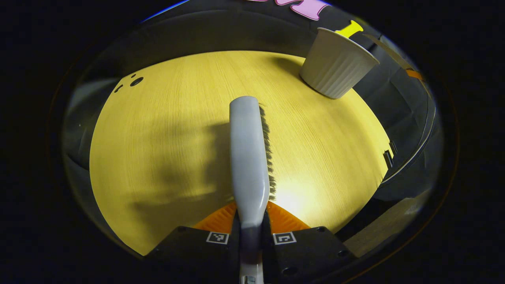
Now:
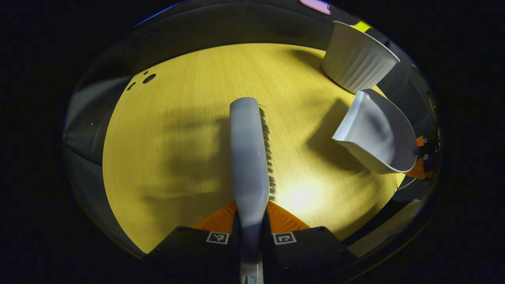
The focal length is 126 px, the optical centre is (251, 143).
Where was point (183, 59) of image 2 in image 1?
[171, 64]
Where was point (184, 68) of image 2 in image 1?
[171, 73]
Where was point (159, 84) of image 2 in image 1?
[147, 88]
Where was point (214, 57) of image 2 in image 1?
[200, 63]
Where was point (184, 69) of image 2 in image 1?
[171, 74]
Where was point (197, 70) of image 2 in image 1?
[183, 75]
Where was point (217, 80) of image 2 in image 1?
[203, 85]
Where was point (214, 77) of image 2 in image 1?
[200, 82]
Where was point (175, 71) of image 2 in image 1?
[162, 76]
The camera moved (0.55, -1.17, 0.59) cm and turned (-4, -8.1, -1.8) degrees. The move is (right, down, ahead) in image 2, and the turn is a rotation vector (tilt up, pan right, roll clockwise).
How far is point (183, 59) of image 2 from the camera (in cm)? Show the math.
Same point in image 1: (171, 64)
Lens distortion: too large to triangulate
Depth ≈ 29.4 cm
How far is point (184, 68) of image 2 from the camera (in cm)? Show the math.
Same point in image 1: (171, 73)
Lens distortion: too large to triangulate
Depth ≈ 27.4 cm
